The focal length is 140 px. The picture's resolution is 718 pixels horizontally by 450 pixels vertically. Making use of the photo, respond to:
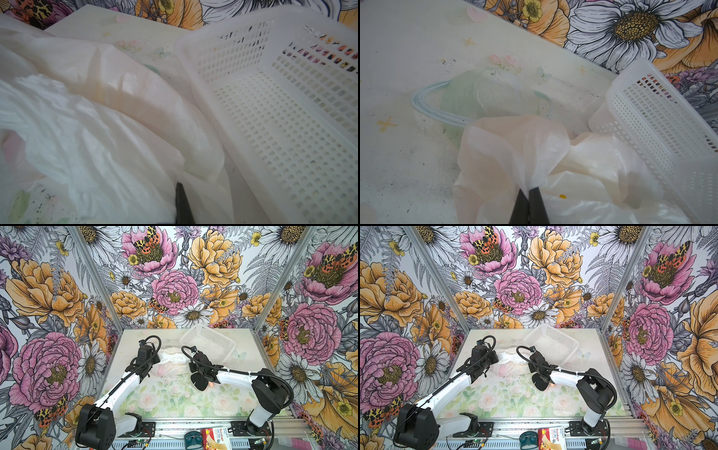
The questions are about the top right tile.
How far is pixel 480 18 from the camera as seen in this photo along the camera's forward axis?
14.12 inches

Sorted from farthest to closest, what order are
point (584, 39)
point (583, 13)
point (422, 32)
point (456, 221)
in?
point (584, 39)
point (583, 13)
point (422, 32)
point (456, 221)

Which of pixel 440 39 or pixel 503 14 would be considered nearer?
pixel 440 39

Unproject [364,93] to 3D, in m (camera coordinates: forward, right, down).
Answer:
(0.201, -0.277, -0.027)

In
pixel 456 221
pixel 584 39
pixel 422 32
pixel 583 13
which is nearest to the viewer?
pixel 456 221

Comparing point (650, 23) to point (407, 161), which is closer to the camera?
point (407, 161)

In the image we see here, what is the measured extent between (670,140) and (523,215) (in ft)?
1.782

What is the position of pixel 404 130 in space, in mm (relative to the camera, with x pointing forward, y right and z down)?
(206, -213, 26)

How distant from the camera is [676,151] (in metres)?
0.444

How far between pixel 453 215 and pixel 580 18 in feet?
1.644

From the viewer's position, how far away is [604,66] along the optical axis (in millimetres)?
534

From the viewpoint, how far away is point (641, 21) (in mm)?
394

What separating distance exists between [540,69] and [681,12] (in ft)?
1.217

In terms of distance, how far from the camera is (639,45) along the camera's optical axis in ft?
1.481

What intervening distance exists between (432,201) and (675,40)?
67.1 centimetres

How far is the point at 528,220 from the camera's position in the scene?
0.065m

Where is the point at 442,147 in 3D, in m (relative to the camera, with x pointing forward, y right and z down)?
(0.219, -0.159, 0.055)

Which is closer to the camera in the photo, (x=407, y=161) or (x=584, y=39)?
(x=407, y=161)

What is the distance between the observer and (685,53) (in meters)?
0.457

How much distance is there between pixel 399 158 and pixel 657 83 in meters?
0.598

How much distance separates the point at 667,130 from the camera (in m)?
0.432

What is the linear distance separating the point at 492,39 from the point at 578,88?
0.263 m

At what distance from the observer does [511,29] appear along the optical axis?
0.388 meters
